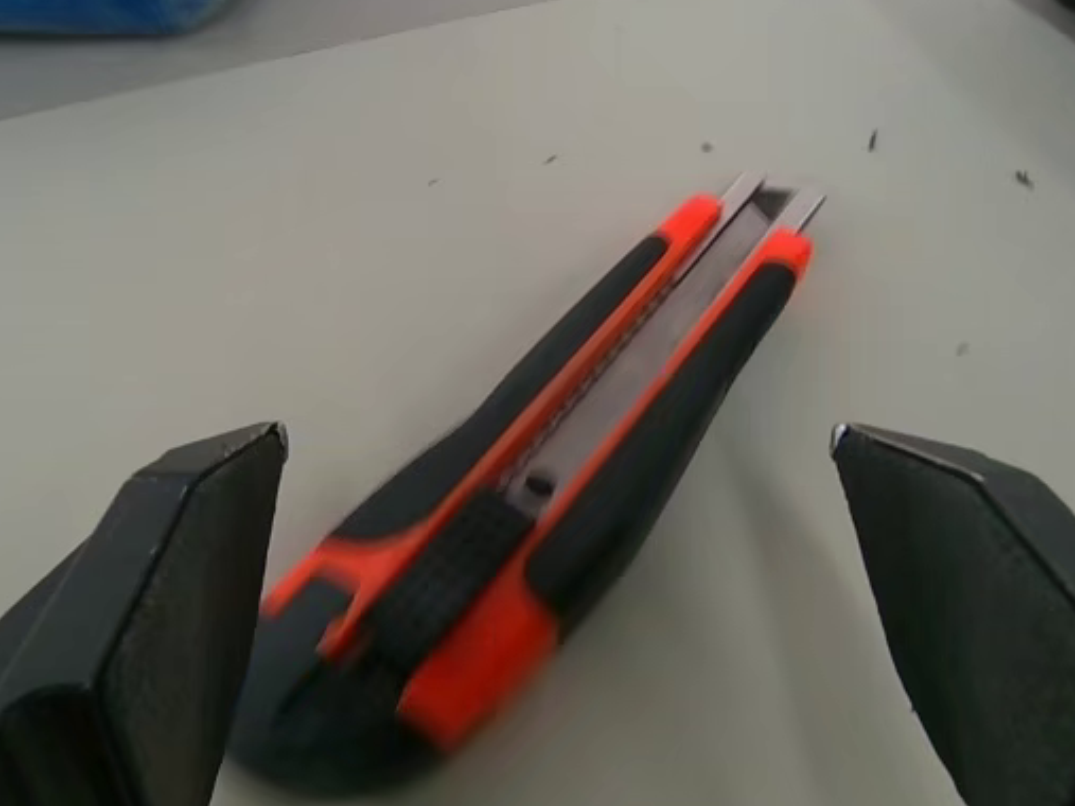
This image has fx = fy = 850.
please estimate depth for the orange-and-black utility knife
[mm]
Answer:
118 mm
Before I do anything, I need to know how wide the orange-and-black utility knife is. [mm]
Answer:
35 mm
